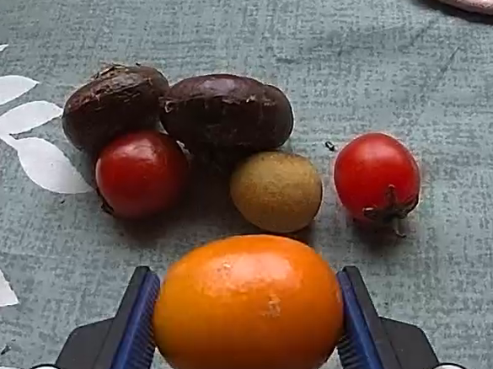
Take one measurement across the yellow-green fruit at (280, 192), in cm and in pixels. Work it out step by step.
Real span: about 2.8 cm
Edge pixels: (229, 186), (323, 198)
Span in pixels = sqrt((323 - 229)^2 + (198 - 186)^2) = 95 px
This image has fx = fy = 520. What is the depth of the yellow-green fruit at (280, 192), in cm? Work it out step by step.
Depth = focal length * real span / span in pixels = 520 * 2.8 / 95 = 15.3 cm
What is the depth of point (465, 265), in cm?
14.5
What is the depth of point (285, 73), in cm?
19.9
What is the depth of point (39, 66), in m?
0.22
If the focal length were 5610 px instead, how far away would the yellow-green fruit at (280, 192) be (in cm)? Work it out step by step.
Depth = focal length * real span / span in pixels = 5610 * 2.8 / 95 = 165.3 cm
